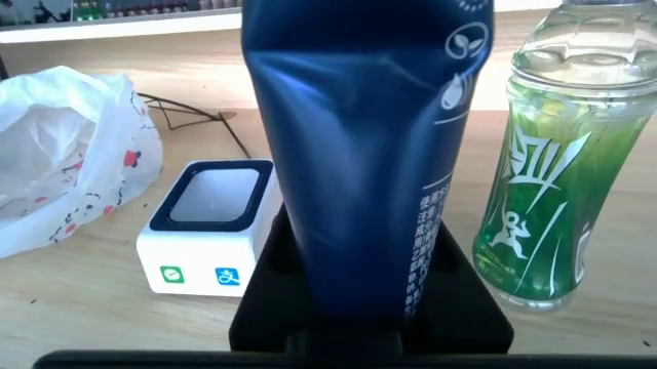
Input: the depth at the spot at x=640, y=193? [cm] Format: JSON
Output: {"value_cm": 33.2}
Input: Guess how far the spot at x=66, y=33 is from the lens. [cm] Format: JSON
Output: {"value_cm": 54.3}
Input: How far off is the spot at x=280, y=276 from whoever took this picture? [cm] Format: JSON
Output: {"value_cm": 8.0}
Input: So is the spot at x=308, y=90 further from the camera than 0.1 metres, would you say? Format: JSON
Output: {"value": false}
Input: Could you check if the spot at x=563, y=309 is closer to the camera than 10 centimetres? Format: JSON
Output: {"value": false}
